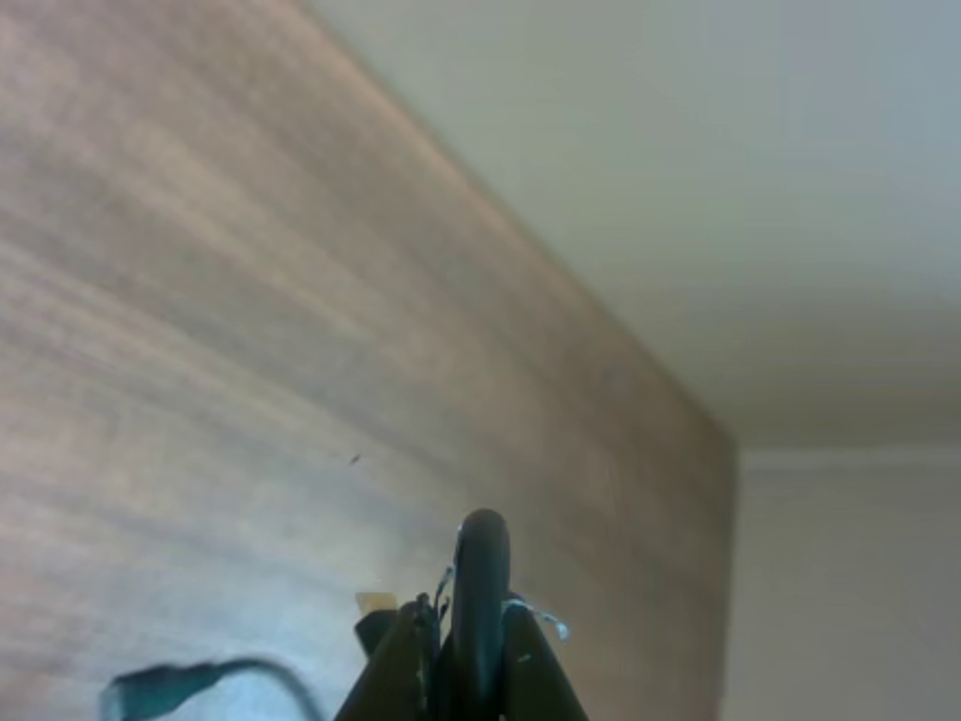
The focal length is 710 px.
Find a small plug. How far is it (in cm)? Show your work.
Position in the image: (153, 689)
Edge pixels: (99, 710), (221, 669)
Apparent span = √((221 − 99)² + (710 − 669)²) = 129 px
Real span ≈ 5.8 cm
Depth = focal length × real span ÷ apparent span = 710 × 5.8 ÷ 129 = 31.9 cm
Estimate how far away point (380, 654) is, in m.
0.076
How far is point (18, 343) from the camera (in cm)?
30.5
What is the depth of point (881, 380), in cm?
73.6
